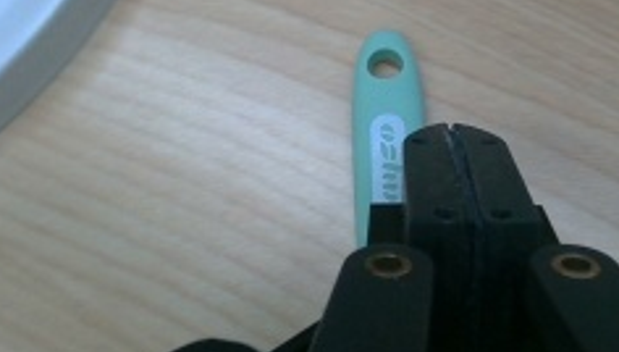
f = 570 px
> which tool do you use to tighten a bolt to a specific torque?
A torque wrench
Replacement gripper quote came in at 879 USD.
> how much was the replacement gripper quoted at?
879 USD
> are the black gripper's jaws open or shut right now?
Shut
> Please tell me the depth of the mint-green handle at <386, 119> as seen from the camera. Tell me briefly.
Depth: 99 millimetres.
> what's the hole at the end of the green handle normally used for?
Hanging it up
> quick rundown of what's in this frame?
A black gripper is over a light wood-grain surface, partly covering a mint-green handle with a hole in its end, and the curved edge of a pale object shows at top left.
